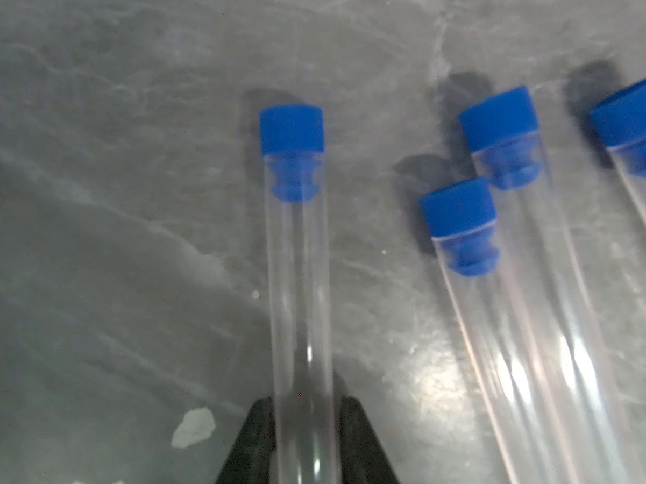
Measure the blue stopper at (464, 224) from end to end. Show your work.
Actual size ≈ 2.1 cm
Edges: (451, 186), (481, 274)
Apparent size = √((481 - 451)² + (274 - 186)²) = 93 px
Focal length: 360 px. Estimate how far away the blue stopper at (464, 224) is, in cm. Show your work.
Depth = focal length × actual size / apparent size = 360 × 2.1 / 93 = 8.1 cm
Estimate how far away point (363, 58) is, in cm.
8.4
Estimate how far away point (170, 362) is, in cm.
8.9
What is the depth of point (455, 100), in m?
0.083
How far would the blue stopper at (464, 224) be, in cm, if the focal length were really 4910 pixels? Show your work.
Depth = focal length × actual size / apparent size = 4910 × 2.1 / 93 = 110.9 cm
